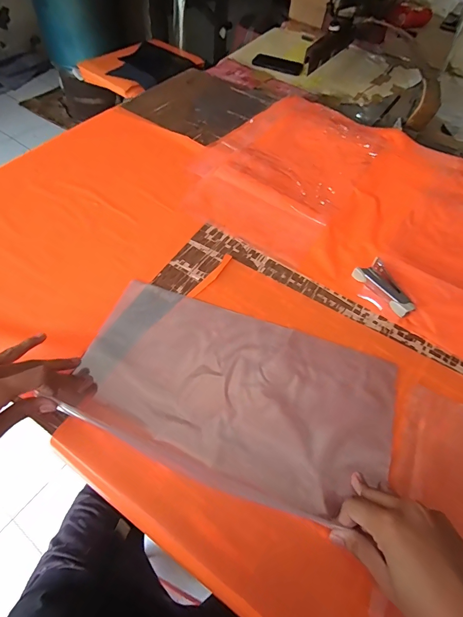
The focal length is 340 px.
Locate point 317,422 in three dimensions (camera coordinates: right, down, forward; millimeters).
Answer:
(93, 125, 372)

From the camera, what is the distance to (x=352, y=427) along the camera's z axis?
371 mm

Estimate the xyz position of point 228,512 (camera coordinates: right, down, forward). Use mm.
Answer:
(-3, 197, 330)

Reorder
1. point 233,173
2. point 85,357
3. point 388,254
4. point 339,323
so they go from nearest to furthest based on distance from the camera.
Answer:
point 85,357 < point 339,323 < point 388,254 < point 233,173

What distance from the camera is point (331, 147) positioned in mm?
656

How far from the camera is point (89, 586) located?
0.484 metres

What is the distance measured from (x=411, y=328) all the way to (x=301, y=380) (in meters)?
0.174

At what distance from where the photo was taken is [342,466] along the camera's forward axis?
0.348 m

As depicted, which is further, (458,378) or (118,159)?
(118,159)

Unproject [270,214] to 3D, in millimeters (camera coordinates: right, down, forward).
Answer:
(63, -152, 548)

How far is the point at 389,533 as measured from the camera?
0.256 m

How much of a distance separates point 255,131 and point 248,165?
0.397ft

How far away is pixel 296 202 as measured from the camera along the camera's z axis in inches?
22.05

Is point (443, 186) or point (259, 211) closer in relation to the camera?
point (259, 211)

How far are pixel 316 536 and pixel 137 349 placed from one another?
26.8cm

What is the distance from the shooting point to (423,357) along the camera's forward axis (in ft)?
1.403

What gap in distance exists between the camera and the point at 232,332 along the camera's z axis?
0.429 meters

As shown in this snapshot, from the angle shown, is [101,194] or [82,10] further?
[82,10]

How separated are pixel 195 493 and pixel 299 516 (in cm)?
10.3

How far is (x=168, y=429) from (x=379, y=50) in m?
1.256

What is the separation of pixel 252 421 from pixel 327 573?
146 millimetres

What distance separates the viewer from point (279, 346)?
420 millimetres

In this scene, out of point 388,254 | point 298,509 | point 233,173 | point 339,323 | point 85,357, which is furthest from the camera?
point 233,173
